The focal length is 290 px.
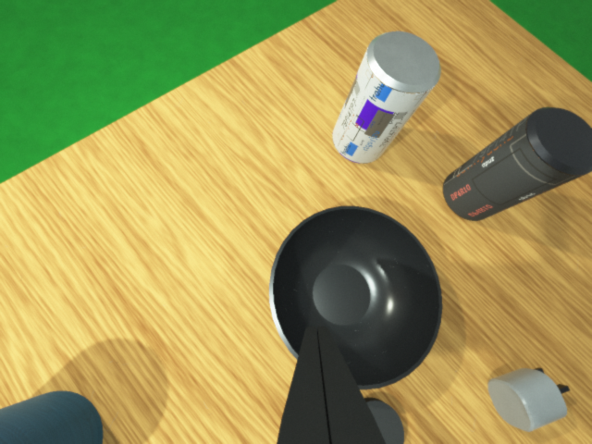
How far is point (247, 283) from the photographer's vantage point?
0.937 feet

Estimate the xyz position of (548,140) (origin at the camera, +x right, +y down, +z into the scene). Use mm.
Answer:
(203, -66, 234)

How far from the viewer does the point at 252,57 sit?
0.38m

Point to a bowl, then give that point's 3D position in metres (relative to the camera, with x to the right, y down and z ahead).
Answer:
(358,291), at (0.063, 0.070, 0.294)

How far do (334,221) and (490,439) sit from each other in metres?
0.25

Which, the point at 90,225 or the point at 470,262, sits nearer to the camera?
the point at 90,225

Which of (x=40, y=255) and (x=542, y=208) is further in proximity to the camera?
(x=542, y=208)

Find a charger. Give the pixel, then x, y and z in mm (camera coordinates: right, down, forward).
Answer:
[527,399], at (196, 150, 246)

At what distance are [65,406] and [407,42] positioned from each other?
1.289ft

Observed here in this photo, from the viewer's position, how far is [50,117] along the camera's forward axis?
1.15m

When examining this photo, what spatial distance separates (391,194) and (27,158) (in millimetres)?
1351

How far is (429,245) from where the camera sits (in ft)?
1.07

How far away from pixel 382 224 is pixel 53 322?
12.09 inches

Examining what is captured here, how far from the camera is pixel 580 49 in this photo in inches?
68.39

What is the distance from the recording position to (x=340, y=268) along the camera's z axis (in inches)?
11.76

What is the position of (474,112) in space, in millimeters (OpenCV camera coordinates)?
(244, -150, 398)

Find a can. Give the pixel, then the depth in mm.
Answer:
(385,94), 243 mm

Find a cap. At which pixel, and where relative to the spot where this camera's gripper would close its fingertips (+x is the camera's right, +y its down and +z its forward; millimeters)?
(387,421), offset (68, 114, 92)

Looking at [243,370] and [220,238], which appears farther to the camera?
[220,238]

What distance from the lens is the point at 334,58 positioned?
0.40 metres

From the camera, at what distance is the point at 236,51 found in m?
1.38
